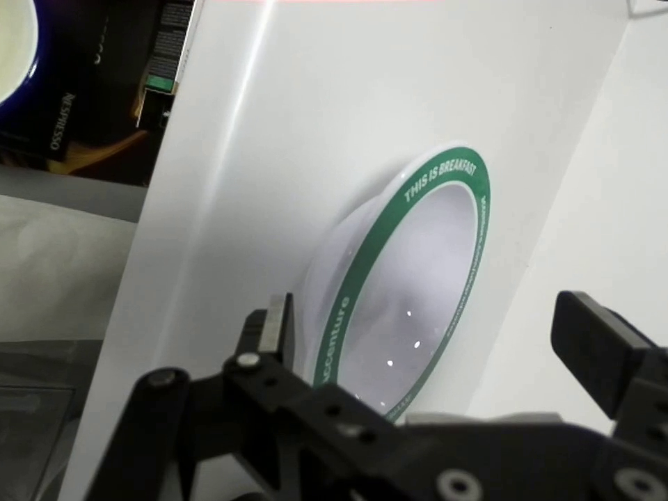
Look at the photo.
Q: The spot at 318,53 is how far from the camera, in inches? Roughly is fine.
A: Somewhere near 7 in.
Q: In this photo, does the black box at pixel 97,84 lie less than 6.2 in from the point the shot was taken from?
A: no
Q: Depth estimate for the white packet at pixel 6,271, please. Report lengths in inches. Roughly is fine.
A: Roughly 11 in from the viewpoint.
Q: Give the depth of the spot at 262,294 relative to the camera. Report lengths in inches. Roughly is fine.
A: Around 8 in.
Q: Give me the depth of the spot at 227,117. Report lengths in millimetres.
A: It's 168 mm away.
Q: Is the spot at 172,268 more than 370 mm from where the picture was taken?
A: no
